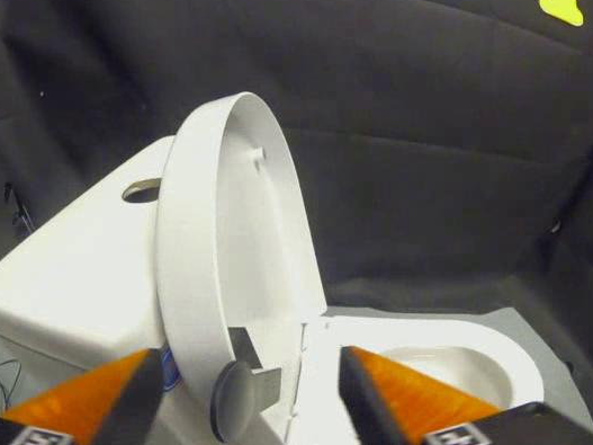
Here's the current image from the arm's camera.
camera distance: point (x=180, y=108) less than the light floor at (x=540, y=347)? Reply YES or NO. YES
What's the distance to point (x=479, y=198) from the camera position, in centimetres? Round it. Approximately 94 centimetres.
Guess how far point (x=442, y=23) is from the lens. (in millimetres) That's 645 millimetres.
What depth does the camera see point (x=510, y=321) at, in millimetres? Roughly 1072 millimetres from the viewpoint.
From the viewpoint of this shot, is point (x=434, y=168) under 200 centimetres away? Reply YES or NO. YES
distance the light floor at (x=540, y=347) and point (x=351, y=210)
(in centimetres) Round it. Roughly 87 centimetres in a straight line.
